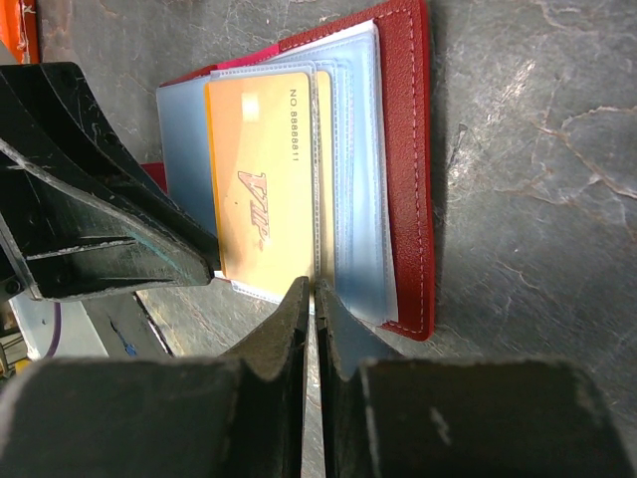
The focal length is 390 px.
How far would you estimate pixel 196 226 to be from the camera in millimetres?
179

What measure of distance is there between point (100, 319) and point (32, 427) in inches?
15.94

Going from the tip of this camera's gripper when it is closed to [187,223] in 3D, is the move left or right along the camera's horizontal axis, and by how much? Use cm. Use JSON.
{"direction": "left", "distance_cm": 5.7}

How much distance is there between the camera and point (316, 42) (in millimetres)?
128

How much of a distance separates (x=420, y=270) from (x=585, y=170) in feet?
0.168

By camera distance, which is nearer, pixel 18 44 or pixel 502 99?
pixel 502 99

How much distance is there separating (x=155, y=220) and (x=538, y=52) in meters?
0.149

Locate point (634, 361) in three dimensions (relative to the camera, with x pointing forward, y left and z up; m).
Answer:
(0.094, -0.077, -0.029)

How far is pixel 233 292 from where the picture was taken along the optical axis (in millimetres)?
212

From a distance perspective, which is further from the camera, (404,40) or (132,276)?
(132,276)

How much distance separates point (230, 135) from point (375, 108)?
6.7cm

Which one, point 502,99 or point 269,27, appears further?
point 269,27

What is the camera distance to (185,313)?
25.7cm

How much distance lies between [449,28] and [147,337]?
30.2cm

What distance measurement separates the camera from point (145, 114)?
9.40 inches

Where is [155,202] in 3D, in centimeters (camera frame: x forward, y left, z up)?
(17.7, 7.4, 1.7)

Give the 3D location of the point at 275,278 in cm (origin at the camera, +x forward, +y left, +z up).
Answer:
(16.4, 1.7, -1.6)

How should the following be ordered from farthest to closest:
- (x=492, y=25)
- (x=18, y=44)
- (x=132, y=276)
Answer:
(x=18, y=44)
(x=132, y=276)
(x=492, y=25)

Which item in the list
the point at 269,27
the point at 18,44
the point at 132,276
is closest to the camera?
the point at 269,27

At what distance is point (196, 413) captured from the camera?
0.102 ft

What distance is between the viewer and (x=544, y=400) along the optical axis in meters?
0.032

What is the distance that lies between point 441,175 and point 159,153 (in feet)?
0.597

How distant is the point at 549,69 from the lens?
0.093 meters

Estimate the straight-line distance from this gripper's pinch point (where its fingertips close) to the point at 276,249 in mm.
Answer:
23

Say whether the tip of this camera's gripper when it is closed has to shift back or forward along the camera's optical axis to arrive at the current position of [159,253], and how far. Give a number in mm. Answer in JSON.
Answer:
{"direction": "forward", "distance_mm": 18}

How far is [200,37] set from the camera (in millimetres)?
185

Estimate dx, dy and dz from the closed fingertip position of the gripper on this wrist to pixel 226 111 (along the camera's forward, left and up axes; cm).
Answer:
(0.6, 3.4, 6.9)
